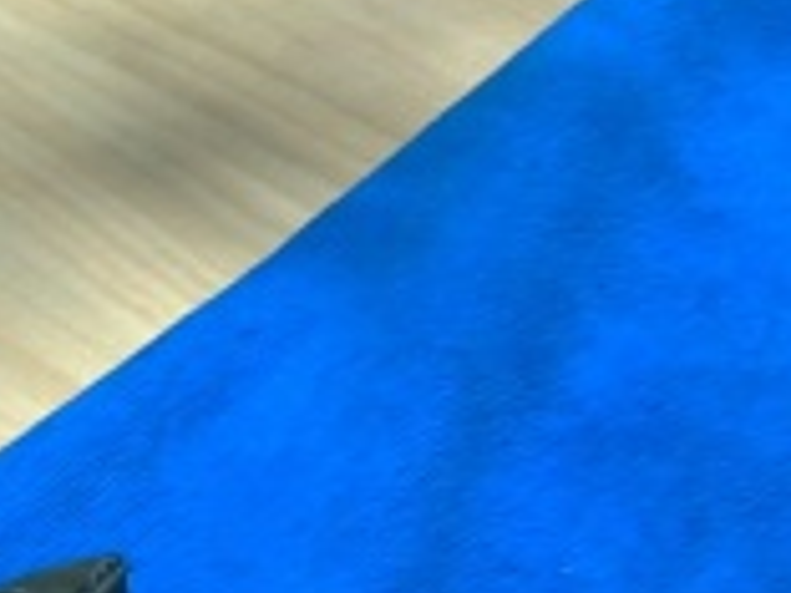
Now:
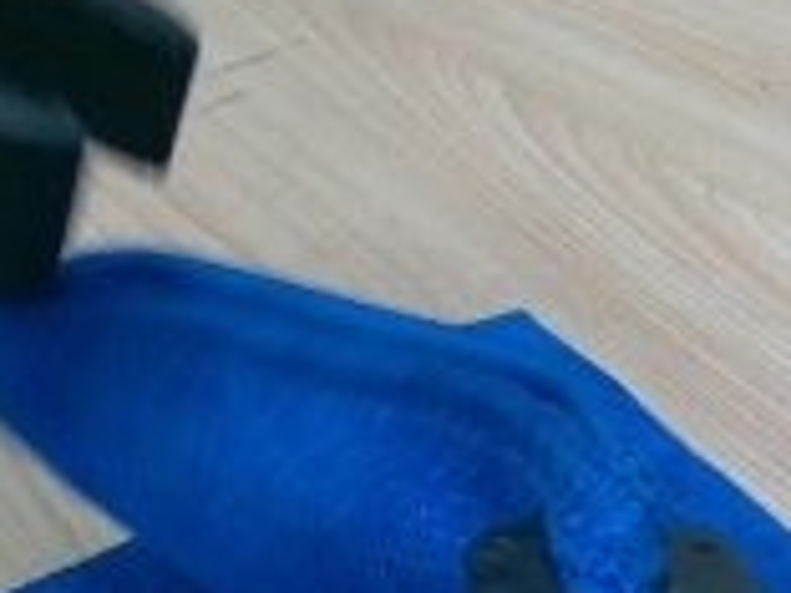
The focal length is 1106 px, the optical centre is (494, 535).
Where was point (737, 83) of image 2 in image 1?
out of view
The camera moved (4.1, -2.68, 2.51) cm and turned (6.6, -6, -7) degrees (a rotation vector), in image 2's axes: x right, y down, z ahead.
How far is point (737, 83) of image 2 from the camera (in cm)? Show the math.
Same point in image 1: out of view, so can't triangulate
Depth by eye ≈ 31.7 cm
